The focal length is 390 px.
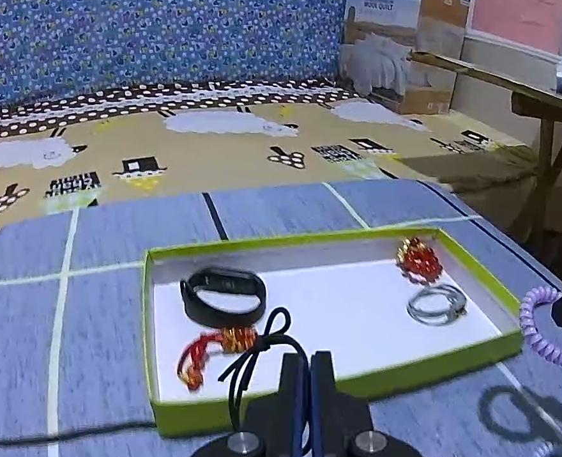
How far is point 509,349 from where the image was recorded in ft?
0.845

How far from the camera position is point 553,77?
1.063 meters

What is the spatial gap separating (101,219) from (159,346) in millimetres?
204

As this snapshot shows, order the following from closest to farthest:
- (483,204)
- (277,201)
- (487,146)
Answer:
(277,201)
(483,204)
(487,146)

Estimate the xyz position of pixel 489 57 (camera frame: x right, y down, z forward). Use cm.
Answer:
(79.3, -68.3, 127.2)

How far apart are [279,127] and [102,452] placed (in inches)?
36.76

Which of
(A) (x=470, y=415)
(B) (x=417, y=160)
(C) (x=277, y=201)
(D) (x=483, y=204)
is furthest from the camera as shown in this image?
(B) (x=417, y=160)

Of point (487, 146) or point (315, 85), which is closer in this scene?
point (487, 146)

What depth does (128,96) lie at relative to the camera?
3.966ft

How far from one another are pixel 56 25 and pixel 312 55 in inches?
39.35

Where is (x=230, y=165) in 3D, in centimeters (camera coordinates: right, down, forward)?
(-9.7, -12.3, 75.4)

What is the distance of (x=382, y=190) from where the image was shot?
20.33 inches

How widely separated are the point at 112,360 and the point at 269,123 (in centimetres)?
90.0

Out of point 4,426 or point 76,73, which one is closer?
point 4,426

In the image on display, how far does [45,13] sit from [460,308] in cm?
140.4

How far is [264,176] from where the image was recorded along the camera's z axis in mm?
716

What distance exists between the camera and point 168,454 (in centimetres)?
18.5

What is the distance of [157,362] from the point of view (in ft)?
0.796

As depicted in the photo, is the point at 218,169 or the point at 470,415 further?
the point at 218,169

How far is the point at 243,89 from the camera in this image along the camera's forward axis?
1345 millimetres

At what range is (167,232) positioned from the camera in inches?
15.27

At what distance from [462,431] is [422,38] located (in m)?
1.319

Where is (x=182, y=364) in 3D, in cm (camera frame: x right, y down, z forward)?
(-6.4, 8.6, 23.7)
